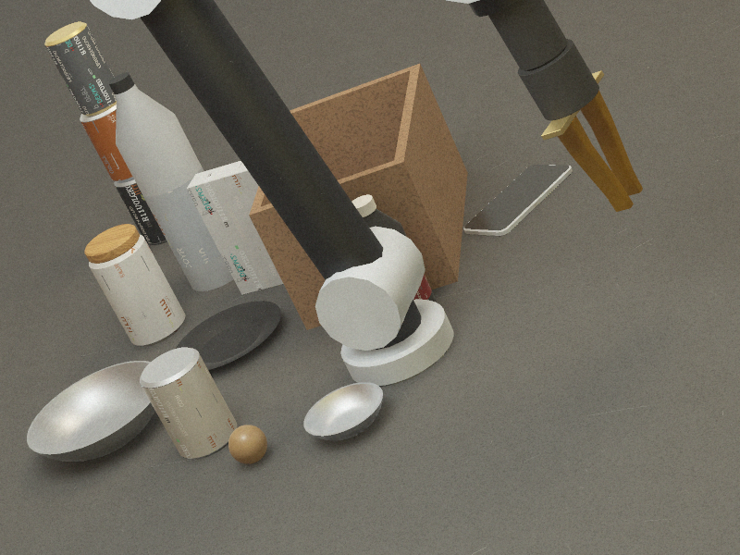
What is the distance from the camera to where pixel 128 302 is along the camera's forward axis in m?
2.219

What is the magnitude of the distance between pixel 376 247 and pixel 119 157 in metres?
0.720

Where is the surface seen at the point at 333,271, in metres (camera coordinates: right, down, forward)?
(-0.040, -0.007, 1.874)

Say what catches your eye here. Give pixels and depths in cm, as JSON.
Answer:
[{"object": "bowl", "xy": [344, 412], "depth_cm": 188.8}, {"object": "bottle", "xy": [166, 180], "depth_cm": 225.6}]

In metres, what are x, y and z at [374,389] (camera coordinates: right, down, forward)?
(0.005, 0.123, 1.872)

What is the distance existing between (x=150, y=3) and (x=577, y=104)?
44.3cm

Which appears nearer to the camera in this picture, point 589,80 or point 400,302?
point 589,80

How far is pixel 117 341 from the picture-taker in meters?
2.312

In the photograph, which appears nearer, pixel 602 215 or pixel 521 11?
pixel 521 11

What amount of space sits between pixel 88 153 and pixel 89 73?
646 millimetres

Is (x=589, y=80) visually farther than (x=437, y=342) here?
No

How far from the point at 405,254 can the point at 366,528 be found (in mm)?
355

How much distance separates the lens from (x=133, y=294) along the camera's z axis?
2.214 m

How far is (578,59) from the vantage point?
1.686m

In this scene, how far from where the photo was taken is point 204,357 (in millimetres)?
2151

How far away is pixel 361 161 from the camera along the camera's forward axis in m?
2.308

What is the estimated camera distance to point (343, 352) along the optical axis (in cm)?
194.2

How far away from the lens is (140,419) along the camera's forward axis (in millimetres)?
2004
